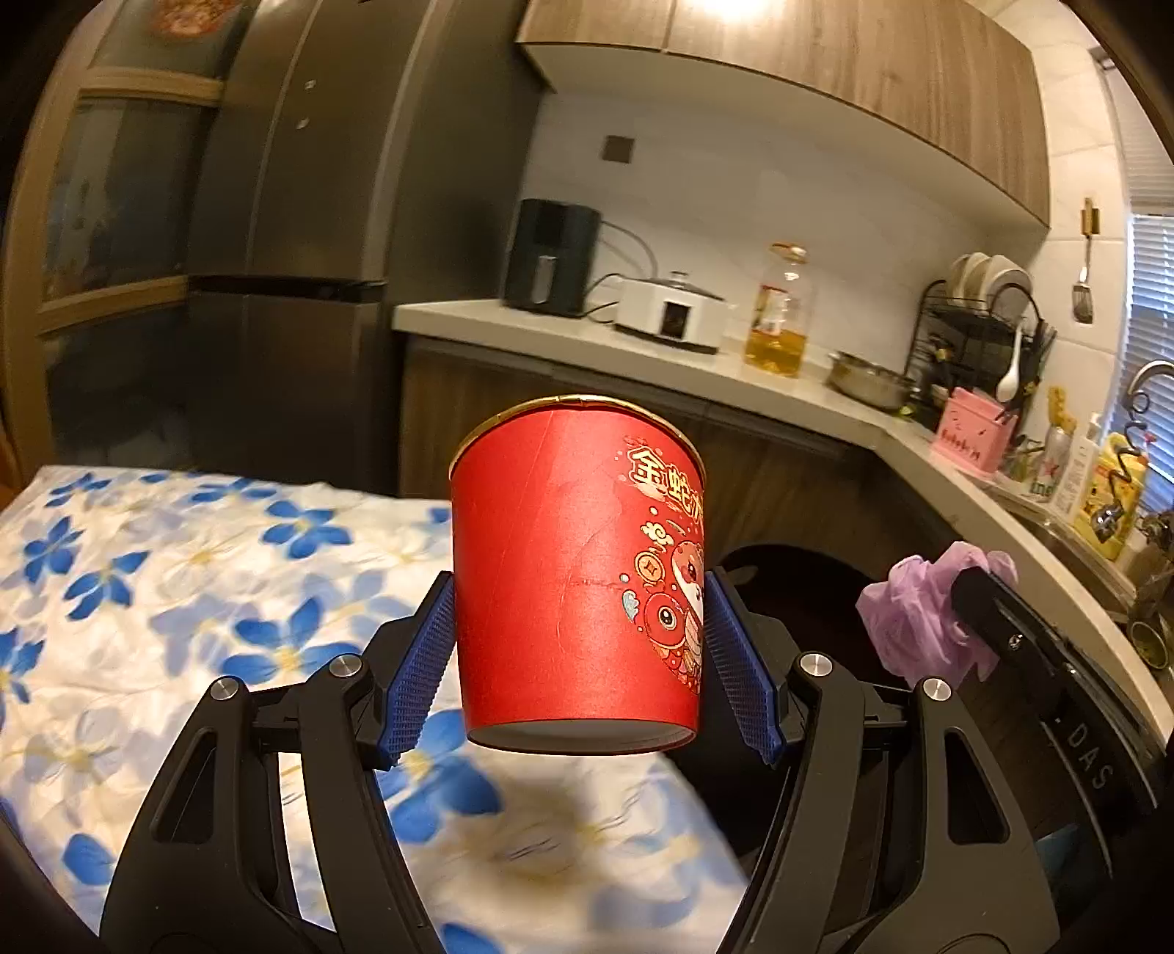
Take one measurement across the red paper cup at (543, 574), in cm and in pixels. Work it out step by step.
Physical size: about 5.9 cm
Opposite edges: (456, 574), (702, 574)
Apparent size = 702 - 456 = 246 px
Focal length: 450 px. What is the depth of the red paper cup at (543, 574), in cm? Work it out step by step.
Distance from the camera = focal length * physical size / apparent size = 450 * 5.9 / 246 = 10.8 cm
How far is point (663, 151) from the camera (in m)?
1.07
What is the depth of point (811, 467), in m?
0.78
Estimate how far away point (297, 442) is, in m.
0.84
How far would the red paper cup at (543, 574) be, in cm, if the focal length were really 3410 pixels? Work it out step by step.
Distance from the camera = focal length * physical size / apparent size = 3410 * 5.9 / 246 = 81.8 cm
